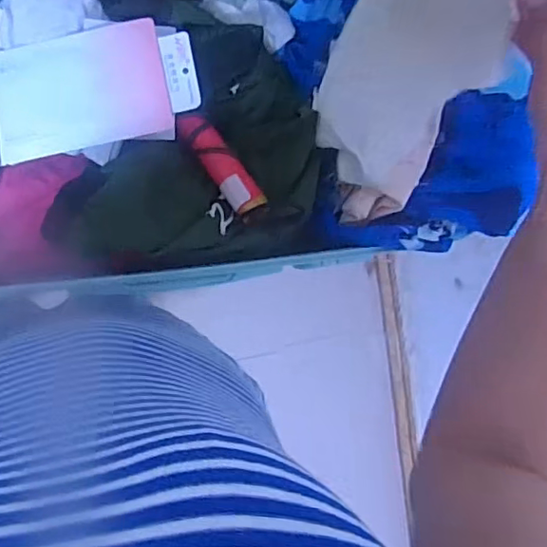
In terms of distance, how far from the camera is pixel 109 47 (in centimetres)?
48.8

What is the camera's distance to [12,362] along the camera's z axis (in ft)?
1.593

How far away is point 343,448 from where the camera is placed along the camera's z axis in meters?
1.614

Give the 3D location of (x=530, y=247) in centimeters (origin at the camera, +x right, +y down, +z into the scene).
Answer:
(15.8, -1.7, 41.4)

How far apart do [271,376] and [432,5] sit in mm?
1312

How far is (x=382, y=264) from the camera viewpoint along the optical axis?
153.9cm

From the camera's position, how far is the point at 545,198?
40.9 centimetres

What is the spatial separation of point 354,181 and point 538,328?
0.734 feet

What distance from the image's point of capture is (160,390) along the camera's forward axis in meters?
0.533

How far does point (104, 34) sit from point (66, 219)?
0.171 metres

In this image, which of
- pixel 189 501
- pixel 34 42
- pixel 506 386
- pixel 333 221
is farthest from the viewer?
pixel 333 221

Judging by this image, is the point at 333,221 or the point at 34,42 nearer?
the point at 34,42

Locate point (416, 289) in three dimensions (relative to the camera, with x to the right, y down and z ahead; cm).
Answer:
(32.0, 3.6, 148.1)

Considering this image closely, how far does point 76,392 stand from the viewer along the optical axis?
1.666ft

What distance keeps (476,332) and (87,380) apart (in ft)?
1.071

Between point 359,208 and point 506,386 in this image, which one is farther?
point 359,208

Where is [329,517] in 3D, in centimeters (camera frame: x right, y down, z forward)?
(1.9, 9.6, 23.5)

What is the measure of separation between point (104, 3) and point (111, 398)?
37.9 centimetres

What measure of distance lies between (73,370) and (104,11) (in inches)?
13.60

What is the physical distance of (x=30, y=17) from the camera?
483 millimetres

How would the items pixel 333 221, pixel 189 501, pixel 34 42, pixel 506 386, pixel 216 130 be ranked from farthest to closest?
pixel 333 221 > pixel 216 130 > pixel 34 42 > pixel 506 386 > pixel 189 501

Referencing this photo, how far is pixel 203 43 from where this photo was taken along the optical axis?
53.2cm
